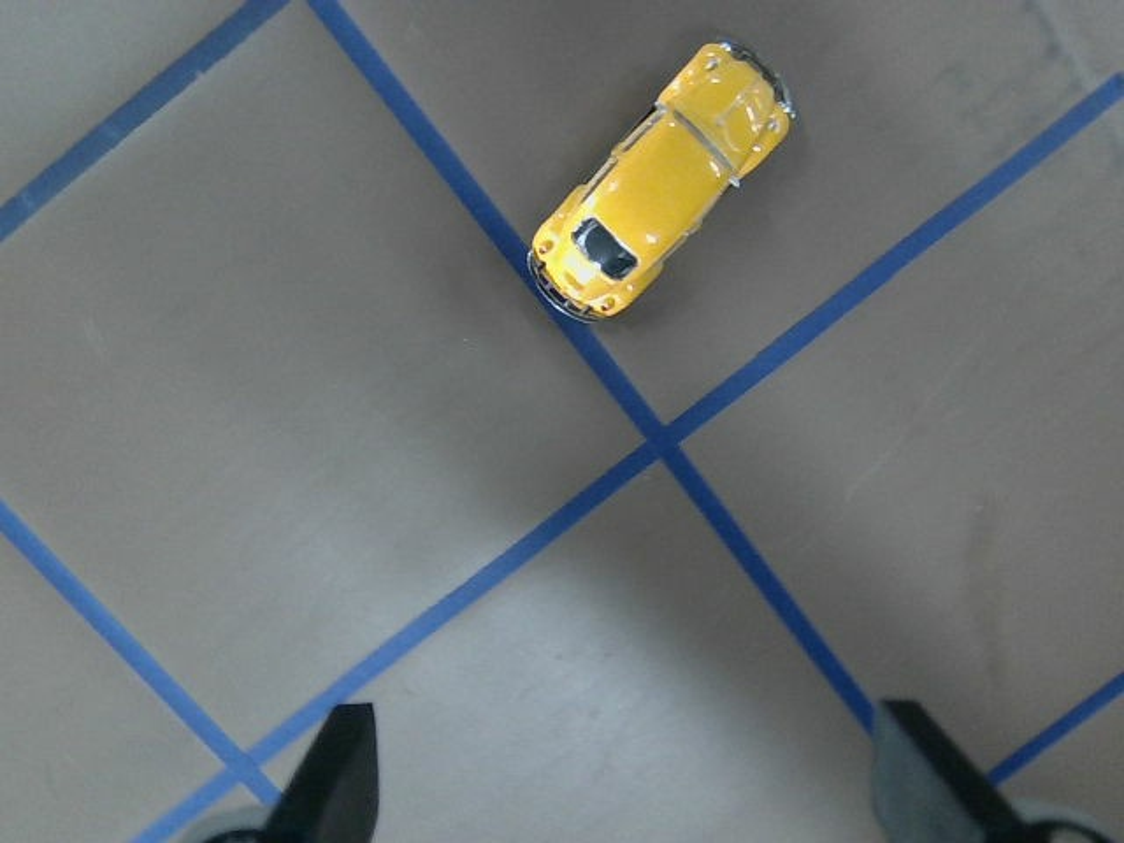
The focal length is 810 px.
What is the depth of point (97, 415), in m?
0.341
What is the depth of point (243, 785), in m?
0.374
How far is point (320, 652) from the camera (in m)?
0.366
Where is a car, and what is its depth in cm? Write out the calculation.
Location: (724, 113)
Edges: (616, 146), (699, 221)
Apparent size = √((699 - 616)² + (221 - 146)²) = 112 px
Real size ≈ 4.3 cm
Depth = focal length · real size / apparent size = 810 · 4.3 / 112 = 31.1 cm
